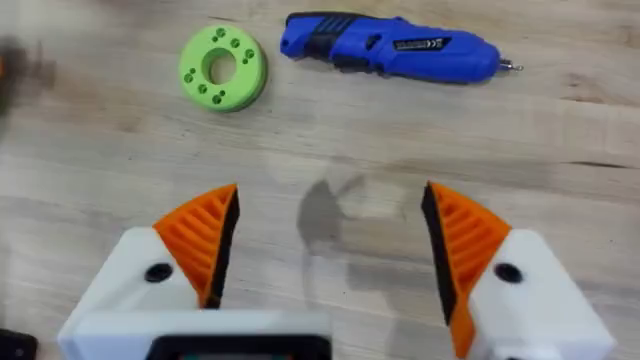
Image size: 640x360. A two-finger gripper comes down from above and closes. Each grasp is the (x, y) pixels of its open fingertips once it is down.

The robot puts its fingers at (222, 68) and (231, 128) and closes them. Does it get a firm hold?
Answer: Yes

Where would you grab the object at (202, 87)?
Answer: [[227, 70], [256, 30]]

